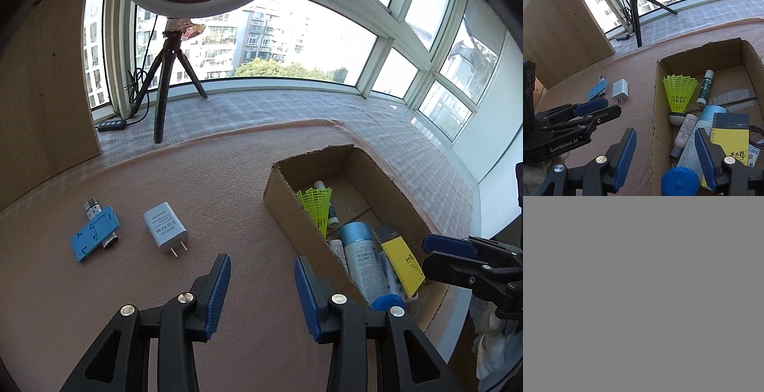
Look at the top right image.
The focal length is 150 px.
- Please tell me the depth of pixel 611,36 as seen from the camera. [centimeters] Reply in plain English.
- Estimated at 60.4 centimetres.
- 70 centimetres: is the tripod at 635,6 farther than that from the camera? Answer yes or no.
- no
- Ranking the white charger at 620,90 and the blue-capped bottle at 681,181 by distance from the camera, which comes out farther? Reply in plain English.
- Probably the white charger.
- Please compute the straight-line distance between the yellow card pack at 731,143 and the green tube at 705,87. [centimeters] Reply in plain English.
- Looks like 11.8 centimetres.
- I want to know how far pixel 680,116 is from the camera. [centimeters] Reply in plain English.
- I'd estimate 23.3 centimetres.
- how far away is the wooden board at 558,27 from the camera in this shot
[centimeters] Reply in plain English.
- 46.6 centimetres, roughly.
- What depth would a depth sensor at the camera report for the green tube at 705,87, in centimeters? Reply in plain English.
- Approximately 24.2 centimetres.
